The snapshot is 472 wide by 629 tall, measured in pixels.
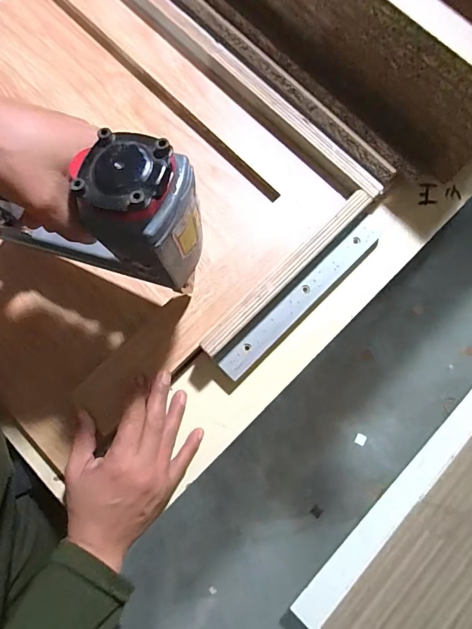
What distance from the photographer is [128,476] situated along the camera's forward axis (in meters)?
0.324

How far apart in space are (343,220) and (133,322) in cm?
23.0

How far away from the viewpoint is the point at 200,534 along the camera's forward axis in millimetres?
1090

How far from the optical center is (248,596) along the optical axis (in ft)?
3.417

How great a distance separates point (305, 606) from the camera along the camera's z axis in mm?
962

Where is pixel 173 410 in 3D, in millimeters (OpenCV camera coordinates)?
(-60, 91, 378)

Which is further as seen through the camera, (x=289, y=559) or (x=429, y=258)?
(x=429, y=258)

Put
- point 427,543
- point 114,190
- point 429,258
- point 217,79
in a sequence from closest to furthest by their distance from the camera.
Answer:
1. point 114,190
2. point 217,79
3. point 427,543
4. point 429,258

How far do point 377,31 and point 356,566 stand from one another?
1.077 metres

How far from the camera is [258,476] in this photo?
44.33 inches

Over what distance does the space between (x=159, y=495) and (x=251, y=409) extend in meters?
0.114

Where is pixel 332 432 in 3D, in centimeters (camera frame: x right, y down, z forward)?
(28.2, 34.5, 116.0)

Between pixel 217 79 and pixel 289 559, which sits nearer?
pixel 217 79

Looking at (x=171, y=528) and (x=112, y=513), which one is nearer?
(x=112, y=513)

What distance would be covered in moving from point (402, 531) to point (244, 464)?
1.430ft

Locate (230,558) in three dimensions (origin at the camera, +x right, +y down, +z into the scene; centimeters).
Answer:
(-1.4, 65.8, 107.1)

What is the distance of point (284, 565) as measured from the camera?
3.431ft

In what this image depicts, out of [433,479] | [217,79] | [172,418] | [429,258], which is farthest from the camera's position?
[429,258]

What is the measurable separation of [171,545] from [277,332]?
945mm

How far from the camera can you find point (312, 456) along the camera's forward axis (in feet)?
3.762

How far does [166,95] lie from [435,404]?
1031 millimetres

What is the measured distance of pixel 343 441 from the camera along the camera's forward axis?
1132mm

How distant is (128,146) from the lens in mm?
224
